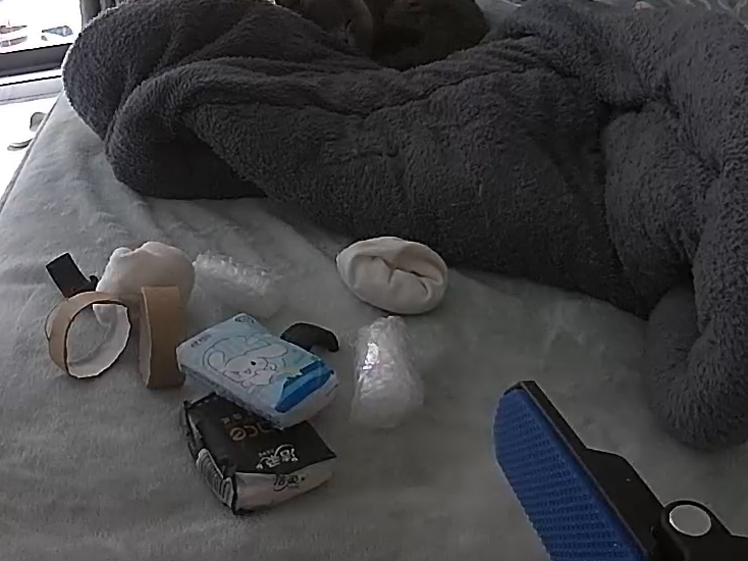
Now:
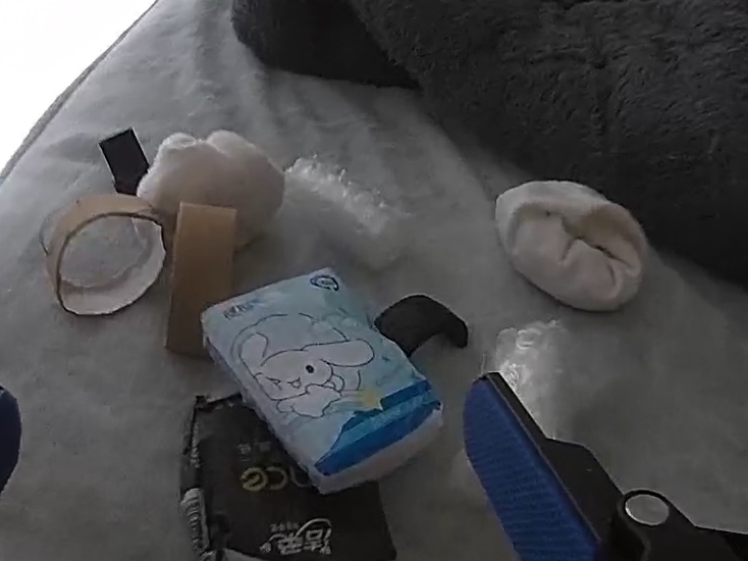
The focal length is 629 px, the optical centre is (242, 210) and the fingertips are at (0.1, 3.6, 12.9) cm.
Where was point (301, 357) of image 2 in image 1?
[246, 358]
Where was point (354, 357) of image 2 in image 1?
[276, 352]
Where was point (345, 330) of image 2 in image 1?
[267, 340]
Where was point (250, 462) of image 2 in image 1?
[232, 425]
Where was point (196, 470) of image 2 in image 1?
[200, 440]
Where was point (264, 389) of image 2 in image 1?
[231, 378]
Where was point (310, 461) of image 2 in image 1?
[270, 408]
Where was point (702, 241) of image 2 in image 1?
[487, 255]
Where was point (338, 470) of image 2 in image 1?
[289, 408]
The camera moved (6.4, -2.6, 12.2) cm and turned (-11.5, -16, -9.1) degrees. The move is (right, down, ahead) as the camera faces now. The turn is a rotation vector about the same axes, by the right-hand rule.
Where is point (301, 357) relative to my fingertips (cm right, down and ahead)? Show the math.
Same point in image 1: (246, 358)
Lens distortion: small
Without the rotation = (246, 358) rotated by (11.5, 16, 9.1) degrees = (410, 245)
Shift in y = 245 - 357 = -112 px
Pixels from centre = 245 - 210 = 35 px
Depth = (focal length * move down - pixels from centre * move ahead) / shift = (629 * (-2.6) - 35 * 12.2) / (-112) = (-1635.4 - 427) / (-112) = -2062.4 / (-112) = 18.4 cm
Right of the camera = (x - centre x) * depth / focal length = (301 - 242) * 18.4 / 629 = 1.7 cm
Down from the camera = (y - centre y) * depth / focal length = (357 - 210) * 18.4 / 629 = 4.3 cm
Offset = (right, down, depth) - fingertips = (1.7, 4.3, 18.4) - (0.1, 3.6, 12.9) = (1.6, 0.7, 5.5) cm
Would closing now pinch that exact spot? no
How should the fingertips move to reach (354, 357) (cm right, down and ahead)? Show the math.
Same point in image 1: (276, 352)
Lens distortion: small
Without the rotation = (276, 352) rotated by (11.5, 16, 9.1) degrees = (442, 245)
Shift in y = 245 - 357 = -112 px
Pixels from centre = 245 - 210 = 35 px
Depth = (focal length * move down - pixels from centre * move ahead) / shift = (629 * (-2.6) - 35 * 12.2) / (-112) = (-1635.4 - 427) / (-112) = -2062.4 / (-112) = 18.4 cm
Right of the camera = (x - centre x) * depth / focal length = (354 - 242) * 18.4 / 629 = 3.3 cm
Down from the camera = (y - centre y) * depth / focal length = (357 - 210) * 18.4 / 629 = 4.3 cm
Offset = (right, down, depth) - fingertips = (3.3, 4.3, 18.4) - (0.1, 3.6, 12.9) = (3.2, 0.7, 5.5) cm
Would closing now pinch that exact spot? no
